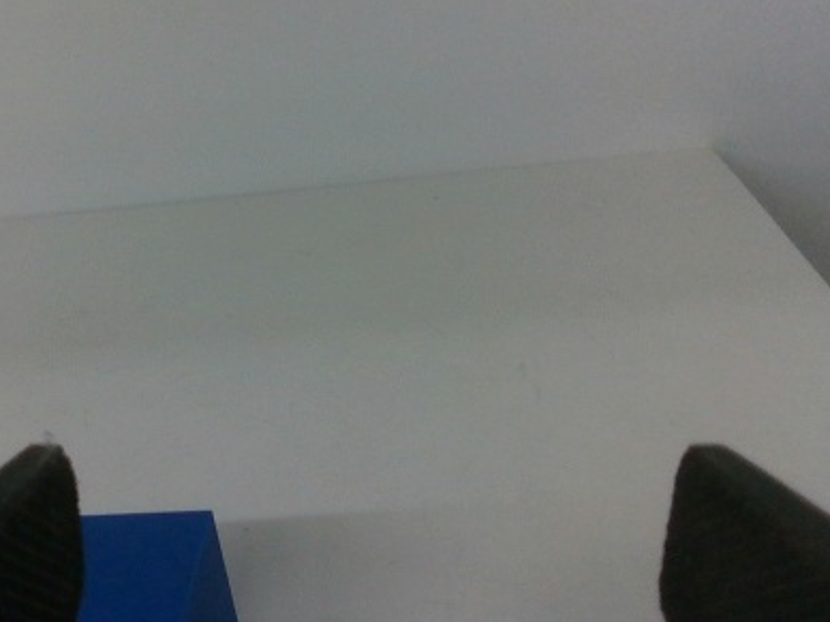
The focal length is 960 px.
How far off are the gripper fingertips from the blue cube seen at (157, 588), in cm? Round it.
18 centimetres.
